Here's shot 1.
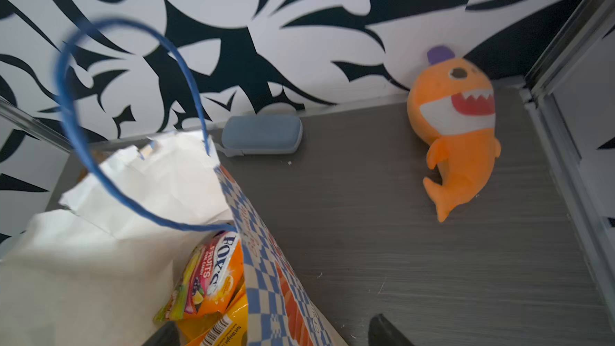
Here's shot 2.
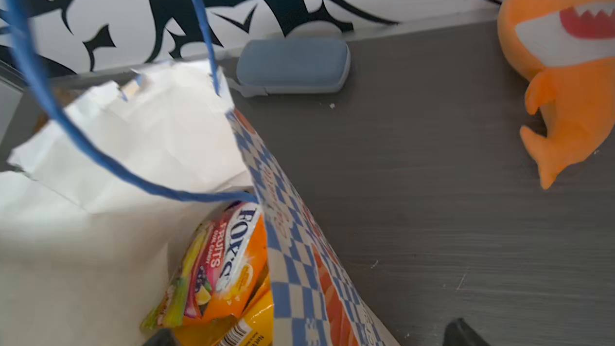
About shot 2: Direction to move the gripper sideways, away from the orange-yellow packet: right.
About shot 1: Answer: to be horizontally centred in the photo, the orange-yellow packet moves right.
